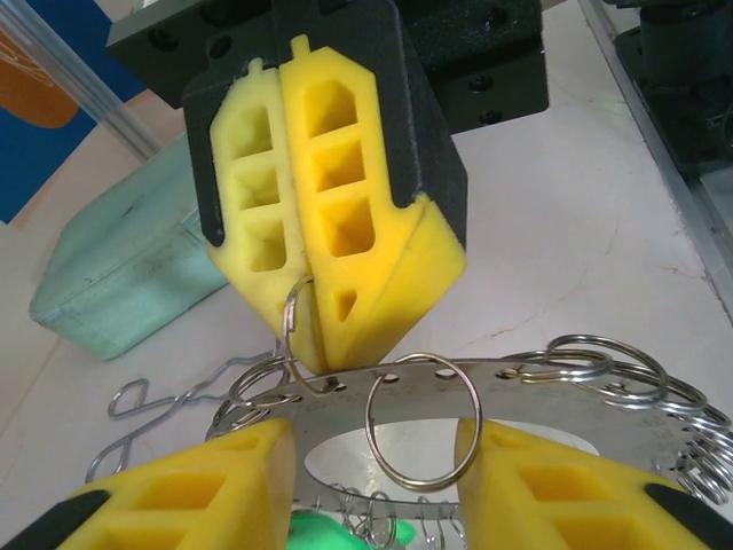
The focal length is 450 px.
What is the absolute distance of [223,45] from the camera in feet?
0.34

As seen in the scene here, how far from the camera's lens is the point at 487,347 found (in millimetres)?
289

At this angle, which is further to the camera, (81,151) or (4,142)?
(81,151)

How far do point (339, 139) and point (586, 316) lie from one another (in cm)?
23.5

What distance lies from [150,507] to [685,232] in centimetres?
31.2

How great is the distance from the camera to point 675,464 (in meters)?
0.10

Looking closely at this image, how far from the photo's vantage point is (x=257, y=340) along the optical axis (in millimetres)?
404

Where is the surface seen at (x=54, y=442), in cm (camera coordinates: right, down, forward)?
(-32.4, 17.4, 46.1)

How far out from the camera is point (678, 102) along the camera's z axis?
32.6cm

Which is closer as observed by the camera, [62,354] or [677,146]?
[677,146]

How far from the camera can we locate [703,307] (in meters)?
0.24

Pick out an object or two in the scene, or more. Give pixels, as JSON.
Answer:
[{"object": "flat silvery ring plate", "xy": [515, 384]}]

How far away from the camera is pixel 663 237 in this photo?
0.904ft

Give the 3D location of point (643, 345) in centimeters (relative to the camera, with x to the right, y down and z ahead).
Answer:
(15.0, 3.9, 24.3)

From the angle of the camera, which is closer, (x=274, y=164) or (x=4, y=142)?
(x=274, y=164)

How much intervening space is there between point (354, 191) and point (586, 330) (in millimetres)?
229

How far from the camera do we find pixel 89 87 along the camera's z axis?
75.0cm

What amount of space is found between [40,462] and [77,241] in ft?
0.81
